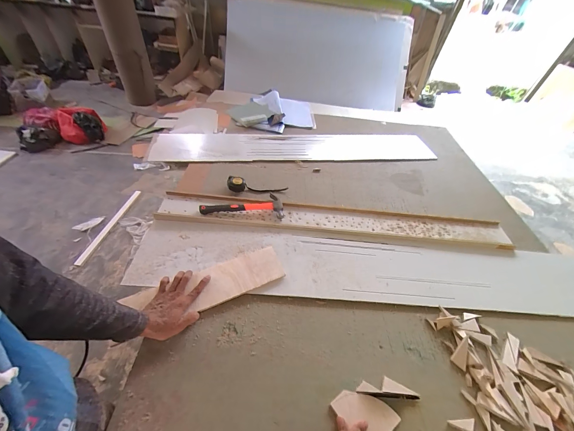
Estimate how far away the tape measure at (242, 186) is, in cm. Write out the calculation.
Opposite edges: (227, 178), (286, 190)
Physical size ~ 22.3 cm
Size in pixels = sqrt((286 - 227)**2 + (190 - 178)**2) = 60 px
Focal length ~ 250 px
Distance from the camera = focal length * physical size / size in pixels = 250 * 22.3 / 60 = 92.9 cm
